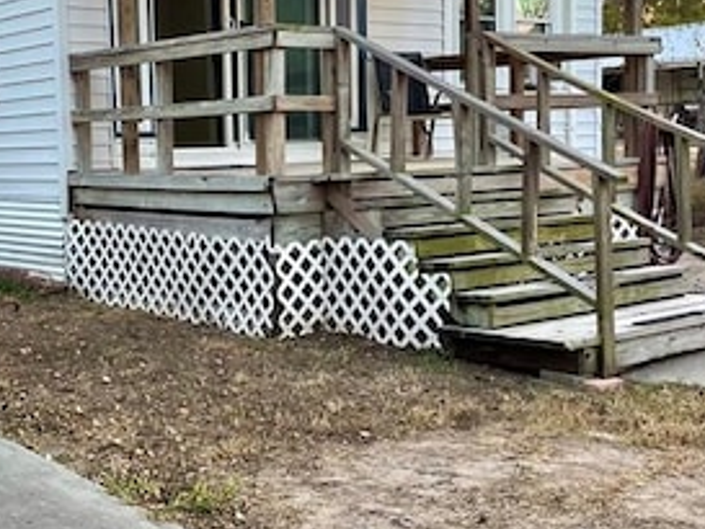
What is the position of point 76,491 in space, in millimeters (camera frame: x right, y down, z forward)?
(-1025, 847, 4399)

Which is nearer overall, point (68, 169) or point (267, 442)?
point (267, 442)

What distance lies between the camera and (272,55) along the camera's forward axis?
728cm

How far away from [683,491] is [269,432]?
5.54ft

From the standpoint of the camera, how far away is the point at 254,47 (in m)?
7.19

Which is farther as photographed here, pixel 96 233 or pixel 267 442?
pixel 96 233

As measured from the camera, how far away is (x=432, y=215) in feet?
25.5

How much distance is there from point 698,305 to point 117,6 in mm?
4369

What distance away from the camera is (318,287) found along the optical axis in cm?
749

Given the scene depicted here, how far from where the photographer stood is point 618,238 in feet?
28.9

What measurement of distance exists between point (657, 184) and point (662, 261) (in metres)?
1.09

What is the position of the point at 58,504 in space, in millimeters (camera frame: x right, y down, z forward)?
(-1056, 866, 4244)

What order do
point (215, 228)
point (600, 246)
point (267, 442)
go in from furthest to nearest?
point (215, 228) > point (600, 246) > point (267, 442)

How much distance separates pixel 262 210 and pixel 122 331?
119 centimetres

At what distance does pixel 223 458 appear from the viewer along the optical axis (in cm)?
486

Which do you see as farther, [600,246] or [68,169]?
[68,169]

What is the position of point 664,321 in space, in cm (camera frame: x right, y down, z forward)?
(169, 31, 698)

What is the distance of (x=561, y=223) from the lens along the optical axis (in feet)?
27.6

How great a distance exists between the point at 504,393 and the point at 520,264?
59.6 inches

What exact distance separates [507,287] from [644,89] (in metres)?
2.89

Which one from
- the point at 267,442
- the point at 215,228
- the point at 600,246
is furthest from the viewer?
the point at 215,228

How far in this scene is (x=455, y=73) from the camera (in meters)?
10.8

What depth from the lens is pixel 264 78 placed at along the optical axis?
7.42 metres
